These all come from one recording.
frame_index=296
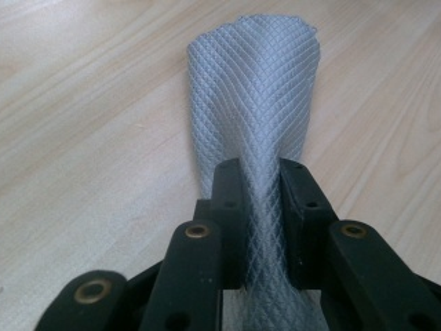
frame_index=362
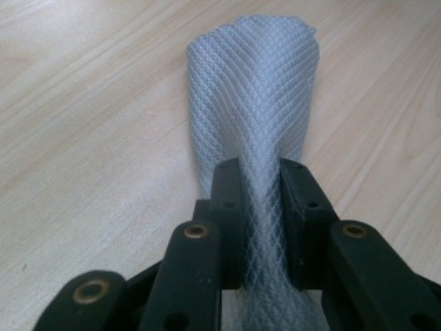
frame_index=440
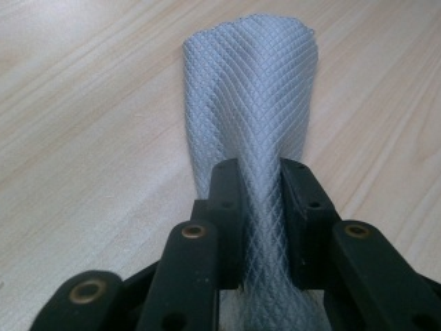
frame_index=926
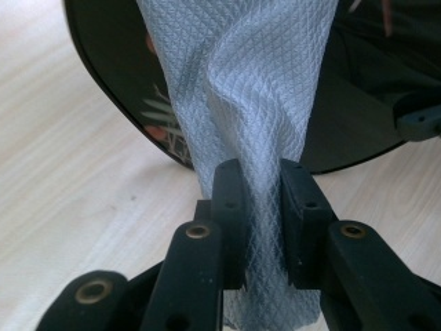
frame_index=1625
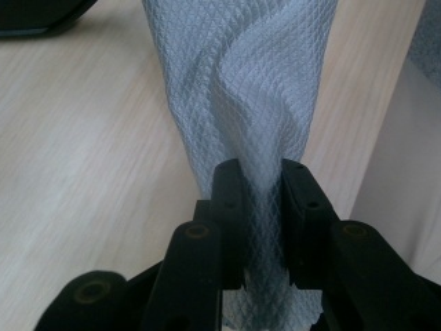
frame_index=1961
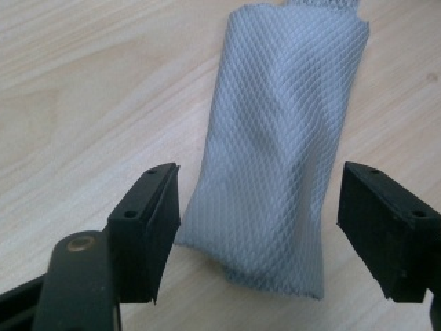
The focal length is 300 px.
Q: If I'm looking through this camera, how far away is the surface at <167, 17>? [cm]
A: The camera is 16.1 cm from the surface at <167, 17>.
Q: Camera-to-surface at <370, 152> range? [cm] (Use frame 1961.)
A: Approximately 14.9 cm.
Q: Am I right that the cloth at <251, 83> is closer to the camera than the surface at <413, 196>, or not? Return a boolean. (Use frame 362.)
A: True
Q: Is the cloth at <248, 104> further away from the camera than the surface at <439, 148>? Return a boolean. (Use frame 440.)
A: False
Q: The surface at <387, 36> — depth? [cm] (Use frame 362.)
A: 18.6 cm, roughly.
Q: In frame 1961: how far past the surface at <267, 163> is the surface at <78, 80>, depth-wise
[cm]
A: Close to 2.7 cm.
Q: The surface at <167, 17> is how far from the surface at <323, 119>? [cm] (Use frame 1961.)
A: About 9.8 cm apart.
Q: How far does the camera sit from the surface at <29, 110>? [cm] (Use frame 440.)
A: About 13.1 cm from the camera.
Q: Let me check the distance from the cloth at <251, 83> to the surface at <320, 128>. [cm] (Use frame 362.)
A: Approximately 6.8 cm.
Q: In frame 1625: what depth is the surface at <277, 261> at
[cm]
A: Depth: 8.3 cm.
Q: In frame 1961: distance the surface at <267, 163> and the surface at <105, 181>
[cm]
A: I'd say 7.5 cm.
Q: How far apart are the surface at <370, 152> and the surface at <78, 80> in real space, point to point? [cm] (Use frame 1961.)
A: Around 15.1 cm.
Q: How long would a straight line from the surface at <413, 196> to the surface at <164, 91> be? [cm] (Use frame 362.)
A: About 13.4 cm.
